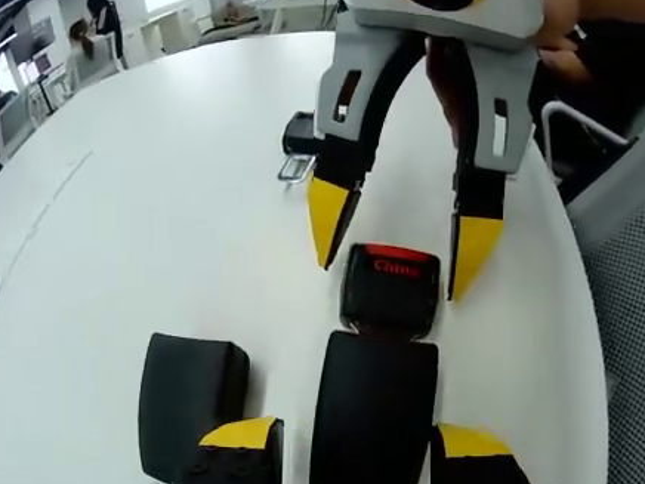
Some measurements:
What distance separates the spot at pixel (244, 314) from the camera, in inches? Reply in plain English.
The range from the camera to the spot at pixel (244, 314) is 6.9 inches.
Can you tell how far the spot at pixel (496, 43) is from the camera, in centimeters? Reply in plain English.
Looking through the camera, the spot at pixel (496, 43) is about 10.3 centimeters away.
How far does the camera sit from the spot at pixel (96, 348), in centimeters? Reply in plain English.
From the lens, the spot at pixel (96, 348) is about 16.5 centimeters away.
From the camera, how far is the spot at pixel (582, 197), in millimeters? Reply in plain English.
The spot at pixel (582, 197) appears at a camera distance of 203 millimeters.
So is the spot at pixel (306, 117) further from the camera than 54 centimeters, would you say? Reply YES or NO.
NO
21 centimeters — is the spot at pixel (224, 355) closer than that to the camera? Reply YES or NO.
YES
